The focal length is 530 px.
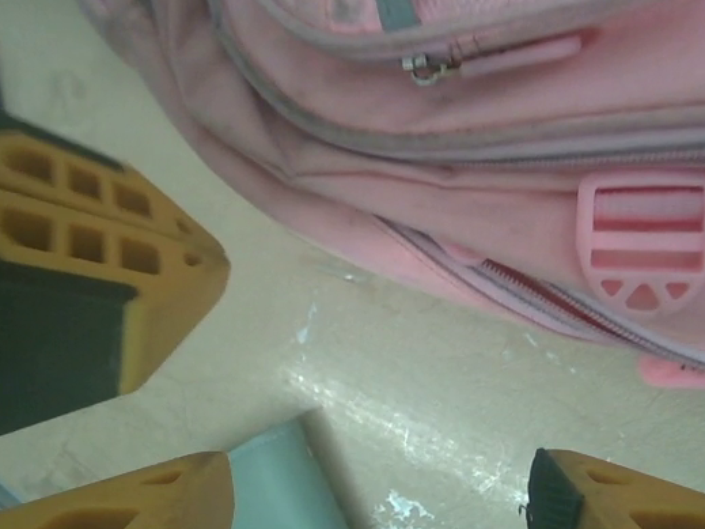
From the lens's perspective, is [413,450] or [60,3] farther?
[60,3]

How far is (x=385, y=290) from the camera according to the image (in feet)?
0.698

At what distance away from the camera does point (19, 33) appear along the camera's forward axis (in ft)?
1.061

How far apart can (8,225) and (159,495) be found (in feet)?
0.236

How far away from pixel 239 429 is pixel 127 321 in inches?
5.92

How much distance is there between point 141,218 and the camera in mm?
139

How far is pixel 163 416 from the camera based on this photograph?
0.909 feet

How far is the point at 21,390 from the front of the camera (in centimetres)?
10.6

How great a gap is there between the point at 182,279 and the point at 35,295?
0.112ft

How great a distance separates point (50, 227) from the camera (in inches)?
4.64

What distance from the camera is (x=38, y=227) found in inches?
4.64

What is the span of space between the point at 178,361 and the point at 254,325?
0.175 ft

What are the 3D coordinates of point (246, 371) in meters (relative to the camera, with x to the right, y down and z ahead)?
(-0.049, 0.050, 0.249)

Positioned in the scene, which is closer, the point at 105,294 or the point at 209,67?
the point at 105,294

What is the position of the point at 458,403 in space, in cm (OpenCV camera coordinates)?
(4.1, 5.3, 19.9)

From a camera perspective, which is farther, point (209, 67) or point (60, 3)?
point (60, 3)

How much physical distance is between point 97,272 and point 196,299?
26 millimetres

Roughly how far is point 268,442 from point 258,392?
30mm

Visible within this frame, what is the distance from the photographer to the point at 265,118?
0.183 metres

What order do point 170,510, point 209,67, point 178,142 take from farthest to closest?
point 178,142
point 209,67
point 170,510

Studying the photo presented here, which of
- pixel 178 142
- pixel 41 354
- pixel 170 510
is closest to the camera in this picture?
pixel 170 510

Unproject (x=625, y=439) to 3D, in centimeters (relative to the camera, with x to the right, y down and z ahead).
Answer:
(9.2, 5.9, 17.1)

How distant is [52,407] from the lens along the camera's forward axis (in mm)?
110
